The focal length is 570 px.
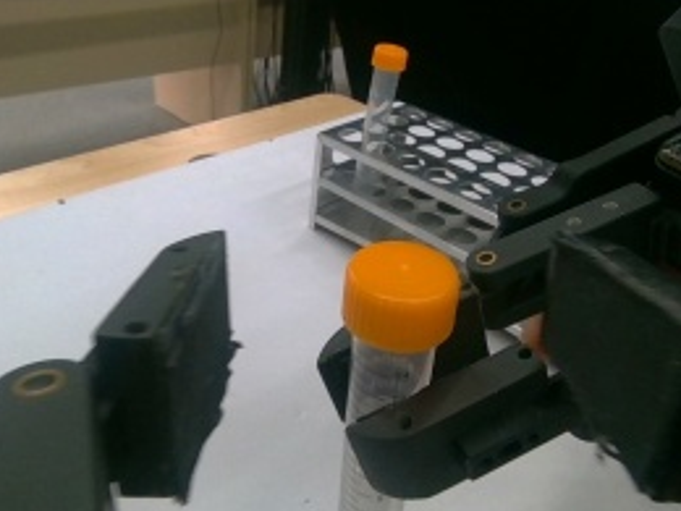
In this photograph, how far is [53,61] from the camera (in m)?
1.437

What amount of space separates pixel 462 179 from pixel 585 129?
0.858 meters

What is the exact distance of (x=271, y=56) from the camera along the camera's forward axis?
6.015 ft

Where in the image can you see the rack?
(443,174)

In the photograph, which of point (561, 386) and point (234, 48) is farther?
point (234, 48)

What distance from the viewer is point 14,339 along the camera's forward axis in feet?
0.948

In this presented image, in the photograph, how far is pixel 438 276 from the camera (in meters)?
0.105

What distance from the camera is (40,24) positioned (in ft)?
4.526

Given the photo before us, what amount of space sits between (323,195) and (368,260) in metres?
0.289

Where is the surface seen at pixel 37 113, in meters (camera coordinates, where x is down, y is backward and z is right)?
(-0.546, -2.169, -1.167)

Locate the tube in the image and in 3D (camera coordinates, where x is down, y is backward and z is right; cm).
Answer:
(399, 305), at (0.9, -9.9, 1.0)

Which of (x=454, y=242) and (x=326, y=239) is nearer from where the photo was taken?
(x=454, y=242)

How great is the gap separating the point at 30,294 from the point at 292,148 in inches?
10.60

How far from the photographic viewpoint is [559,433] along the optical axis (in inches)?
4.38

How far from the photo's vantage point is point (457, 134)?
39.7 cm

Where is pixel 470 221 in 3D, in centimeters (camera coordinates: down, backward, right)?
(-2.1, -35.6, 8.1)

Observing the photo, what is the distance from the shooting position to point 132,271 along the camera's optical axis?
346 millimetres

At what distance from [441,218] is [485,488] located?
0.166 metres

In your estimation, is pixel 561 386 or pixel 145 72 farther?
pixel 145 72
